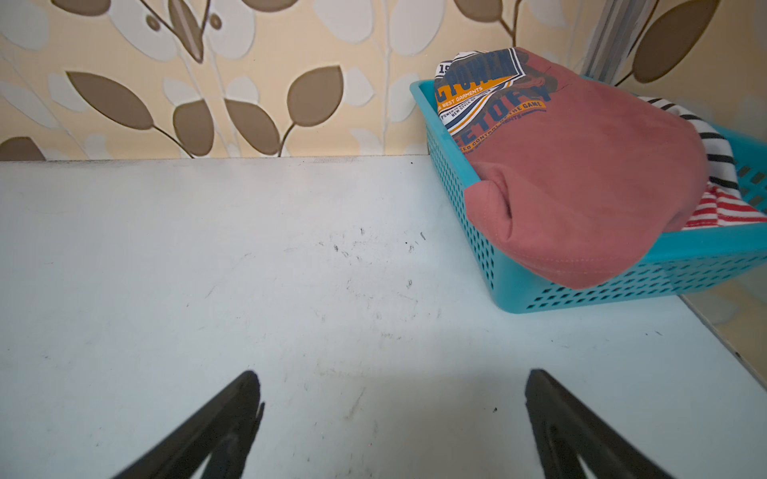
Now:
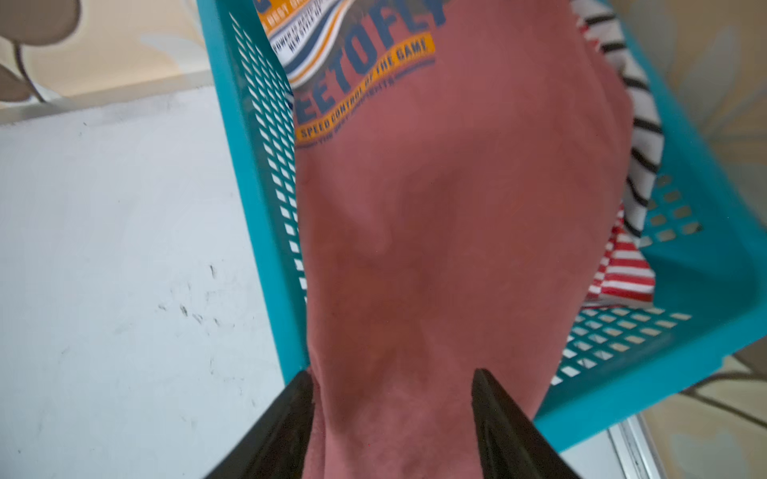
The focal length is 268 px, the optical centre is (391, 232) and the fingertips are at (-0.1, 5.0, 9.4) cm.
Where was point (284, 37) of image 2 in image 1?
[449, 112]
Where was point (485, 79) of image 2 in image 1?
[581, 117]
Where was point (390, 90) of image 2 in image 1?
[518, 120]
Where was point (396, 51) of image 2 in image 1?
[522, 105]
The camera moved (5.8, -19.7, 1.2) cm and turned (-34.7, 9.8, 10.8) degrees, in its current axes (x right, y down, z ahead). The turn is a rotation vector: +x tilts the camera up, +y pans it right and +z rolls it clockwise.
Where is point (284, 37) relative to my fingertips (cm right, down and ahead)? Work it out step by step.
In image 1: (449, 112)
Lens distortion: small
With the camera's turn undone = (449, 112) rotated by (34.7, -9.8, -10.8) degrees = (363, -216)
Shift in y = -216 - 37 = -253 px
Pixels from centre = -216 - 232 = -448 px
Depth = (focal length * move down - pixels from centre * move ahead) / shift = (268 * (-19.7) - (-448) * 1.2) / (-253) = (-5279.6 - (-537.6)) / (-253) = -4742 / (-253) = 18.7 cm
Right of the camera: about -7.5 cm
Down from the camera: about -12.8 cm
Offset = (right, down, depth) - fingertips = (-7.5, -12.8, 18.7) - (-0.1, 5.0, 9.4) = (-7.4, -17.8, 9.3) cm
Between the fingers? no
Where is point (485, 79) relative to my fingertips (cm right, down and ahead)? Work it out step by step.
In image 1: (581, 117)
Lens distortion: small
With the camera's turn undone = (581, 117) rotated by (34.7, -9.8, -10.8) degrees = (568, -213)
Shift in y = -213 - 79 = -292 px
Pixels from centre = -213 - 232 = -445 px
Depth = (focal length * move down - pixels from centre * move ahead) / shift = (268 * (-19.7) - (-445) * 1.2) / (-292) = (-5279.6 - (-534)) / (-292) = -4745.6 / (-292) = 16.3 cm
Right of the camera: about 5.7 cm
Down from the camera: about -8.7 cm
Offset = (right, down, depth) - fingertips = (5.7, -8.7, 16.3) - (-0.1, 5.0, 9.4) = (5.8, -13.7, 6.9) cm
Between the fingers? no
